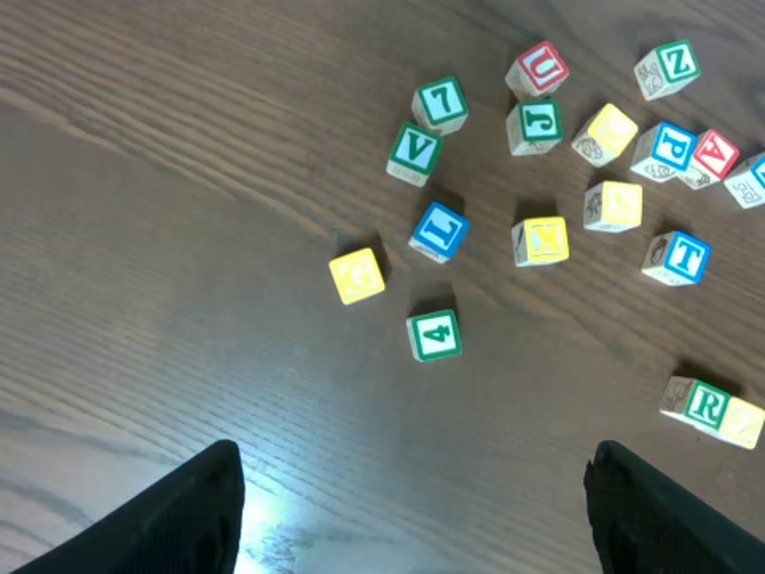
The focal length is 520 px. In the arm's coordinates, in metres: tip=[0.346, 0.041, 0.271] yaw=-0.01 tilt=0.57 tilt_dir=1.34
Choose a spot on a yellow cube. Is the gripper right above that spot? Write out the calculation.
Yellow cube: pixel (353, 268)
Going straight down, the gripper lands at: (356, 372)
Error right in the image ≈ -0.005 m
Error up in the image ≈ 0.070 m
Image right, in the arm's axes = (cos(yaw), sin(yaw)) = (cos(-0.01), sin(-0.01)) = (1.000, -0.010)
Image up, in the arm's axes = (-sin(yaw), cos(yaw)) = (0.010, 1.000)
Move = error right · image right + error up · image up = -0.005 · (1.000, -0.010) + 0.070 · (0.010, 1.000) = (-0.004, 0.070) m
New position = tip + move = (0.346, 0.041) + (-0.004, 0.070) = (0.342, 0.111) m
Length of the move = √((-0.004)² + 0.070²) = 0.070 m
Lined up (within 0.02 m)? 0.070 ≥ 0.02, so no
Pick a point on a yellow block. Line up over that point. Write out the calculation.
Yellow block: pixel (615, 129)
Going straight down, the gripper lands at: (356, 372)
Error right in the image ≈ 0.183 m
Error up in the image ≈ 0.176 m
Image right, in the arm's axes = (cos(yaw), sin(yaw)) = (cos(-0.01), sin(-0.01)) = (1.000, -0.010)
Image up, in the arm's axes = (-sin(yaw), cos(yaw)) = (0.010, 1.000)
Move = error right · image right + error up · image up = 0.183 · (1.000, -0.010) + 0.176 · (0.010, 1.000) = (0.185, 0.174) m
New position = tip + move = (0.346, 0.041) + (0.185, 0.174) = (0.531, 0.215) m
Length of the move = √(0.185² + 0.174²) = 0.254 m
Lined up before the move (within 0.02 m)? 0.254 ≥ 0.02, so no
